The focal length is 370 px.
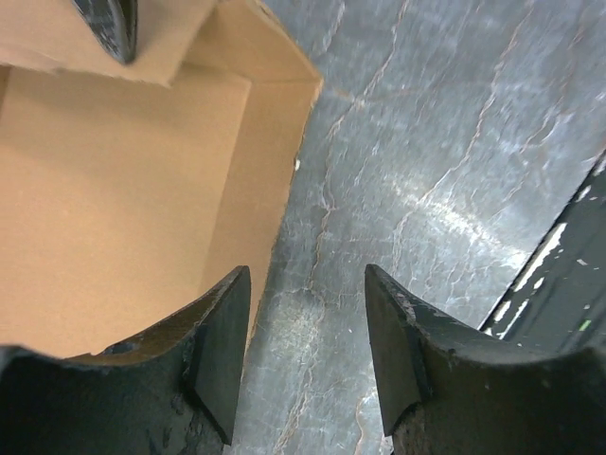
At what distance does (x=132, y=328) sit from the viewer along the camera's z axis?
0.812 feet

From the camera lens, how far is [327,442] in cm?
23.1

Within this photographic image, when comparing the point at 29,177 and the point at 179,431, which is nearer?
the point at 179,431

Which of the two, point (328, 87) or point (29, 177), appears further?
point (29, 177)

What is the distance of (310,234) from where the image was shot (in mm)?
234

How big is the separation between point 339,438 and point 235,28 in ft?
0.81

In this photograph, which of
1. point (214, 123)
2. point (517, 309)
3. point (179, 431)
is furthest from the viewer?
point (214, 123)

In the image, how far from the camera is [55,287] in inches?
10.04

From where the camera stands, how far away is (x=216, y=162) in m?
0.24

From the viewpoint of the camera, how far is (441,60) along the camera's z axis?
225mm

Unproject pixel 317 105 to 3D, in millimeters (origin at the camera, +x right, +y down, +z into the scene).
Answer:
(6, -77, 235)

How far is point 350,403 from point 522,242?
14.3 centimetres

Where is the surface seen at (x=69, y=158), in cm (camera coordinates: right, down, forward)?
(-16.7, -4.7, 25.5)

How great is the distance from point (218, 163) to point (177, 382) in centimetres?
19.0

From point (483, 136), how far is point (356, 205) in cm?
8.7

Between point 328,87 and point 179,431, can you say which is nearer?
point 179,431

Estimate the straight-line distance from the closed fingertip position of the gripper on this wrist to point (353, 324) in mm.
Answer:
96

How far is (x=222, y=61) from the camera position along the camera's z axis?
0.23 m

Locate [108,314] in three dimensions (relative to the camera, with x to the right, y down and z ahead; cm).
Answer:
(-13.7, 6.0, 25.0)

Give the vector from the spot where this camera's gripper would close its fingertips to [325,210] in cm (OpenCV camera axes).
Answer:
(1.3, -2.9, 8.4)

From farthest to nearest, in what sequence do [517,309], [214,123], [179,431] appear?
1. [214,123]
2. [517,309]
3. [179,431]

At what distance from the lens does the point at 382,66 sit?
23.0cm

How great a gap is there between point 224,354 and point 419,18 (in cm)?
22.6

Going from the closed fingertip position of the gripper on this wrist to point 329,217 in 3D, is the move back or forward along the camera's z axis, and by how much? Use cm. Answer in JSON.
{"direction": "forward", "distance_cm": 8.4}

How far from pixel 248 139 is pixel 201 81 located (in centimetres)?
5.2

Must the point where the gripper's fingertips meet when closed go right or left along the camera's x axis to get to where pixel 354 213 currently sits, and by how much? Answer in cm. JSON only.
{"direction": "right", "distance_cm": 3.1}

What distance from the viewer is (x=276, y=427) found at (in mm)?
236
